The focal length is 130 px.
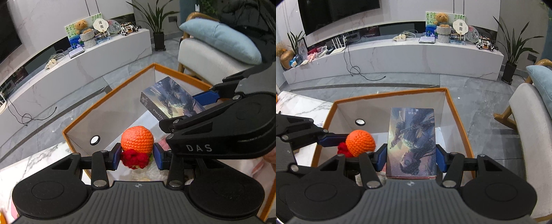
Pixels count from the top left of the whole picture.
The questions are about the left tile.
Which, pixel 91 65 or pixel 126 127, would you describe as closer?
pixel 126 127

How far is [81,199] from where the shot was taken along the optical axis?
42 millimetres

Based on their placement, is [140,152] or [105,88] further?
[105,88]

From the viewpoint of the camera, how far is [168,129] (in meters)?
0.155

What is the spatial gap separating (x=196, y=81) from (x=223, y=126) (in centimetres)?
16.4

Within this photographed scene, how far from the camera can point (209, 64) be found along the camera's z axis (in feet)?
1.694

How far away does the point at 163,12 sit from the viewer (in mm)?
1255

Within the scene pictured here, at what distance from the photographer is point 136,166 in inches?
5.65

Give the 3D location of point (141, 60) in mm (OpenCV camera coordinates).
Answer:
(33, -588, 1295)

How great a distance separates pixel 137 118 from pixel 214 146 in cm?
24.3

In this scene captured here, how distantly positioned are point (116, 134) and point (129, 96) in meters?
0.088

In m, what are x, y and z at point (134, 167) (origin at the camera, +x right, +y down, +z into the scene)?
(-0.005, 0.064, 0.148)

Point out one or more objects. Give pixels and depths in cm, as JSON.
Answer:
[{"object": "tabletop", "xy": [34, 160], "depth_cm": 26.8}, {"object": "crocheted toy", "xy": [137, 139], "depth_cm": 14.6}]

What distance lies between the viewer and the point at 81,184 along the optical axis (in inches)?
2.09

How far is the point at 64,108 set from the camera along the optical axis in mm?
1014

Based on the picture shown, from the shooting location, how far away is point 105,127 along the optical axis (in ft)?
0.774

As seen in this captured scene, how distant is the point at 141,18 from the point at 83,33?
74.0 centimetres

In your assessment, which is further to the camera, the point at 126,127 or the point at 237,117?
the point at 126,127
